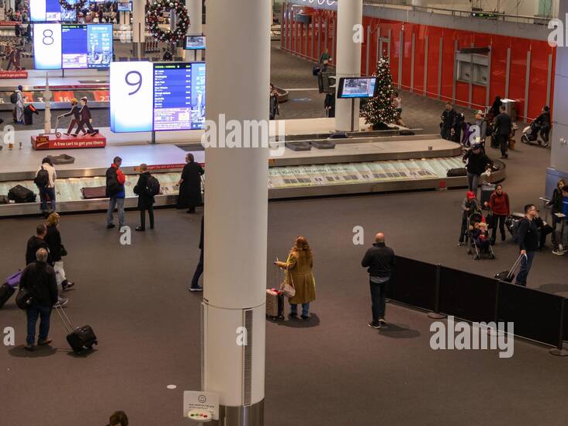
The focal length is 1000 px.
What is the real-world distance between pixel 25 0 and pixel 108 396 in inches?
2739

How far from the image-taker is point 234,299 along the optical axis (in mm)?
8818

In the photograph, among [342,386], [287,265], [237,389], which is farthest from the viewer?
[287,265]

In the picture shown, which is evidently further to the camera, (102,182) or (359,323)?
(102,182)

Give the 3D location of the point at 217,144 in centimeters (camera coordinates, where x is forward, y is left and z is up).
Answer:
(855, 57, 59)

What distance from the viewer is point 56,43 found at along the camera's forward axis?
33222 mm

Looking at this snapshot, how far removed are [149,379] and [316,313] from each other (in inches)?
132

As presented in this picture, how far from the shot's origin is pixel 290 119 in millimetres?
29101

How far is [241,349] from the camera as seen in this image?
884 centimetres

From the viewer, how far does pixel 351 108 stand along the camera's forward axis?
2638cm

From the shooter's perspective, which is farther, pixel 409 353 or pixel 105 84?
pixel 105 84

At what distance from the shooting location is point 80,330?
12.2 metres

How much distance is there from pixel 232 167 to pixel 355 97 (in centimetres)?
1768

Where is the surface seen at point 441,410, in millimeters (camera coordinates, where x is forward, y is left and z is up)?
(10934, -1687, -2126)

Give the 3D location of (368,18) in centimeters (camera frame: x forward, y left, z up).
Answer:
(4294, -366, 839)

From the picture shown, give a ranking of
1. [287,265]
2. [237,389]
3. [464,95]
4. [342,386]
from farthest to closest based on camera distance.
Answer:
[464,95], [287,265], [342,386], [237,389]

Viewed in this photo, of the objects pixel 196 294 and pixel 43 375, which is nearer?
pixel 43 375

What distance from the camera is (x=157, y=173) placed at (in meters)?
21.7

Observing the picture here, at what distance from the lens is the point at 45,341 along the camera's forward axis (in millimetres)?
12458

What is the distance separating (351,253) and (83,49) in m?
19.5

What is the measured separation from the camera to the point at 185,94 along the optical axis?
75.9ft

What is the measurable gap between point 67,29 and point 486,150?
48.5 feet

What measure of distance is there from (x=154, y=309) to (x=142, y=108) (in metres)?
10.1
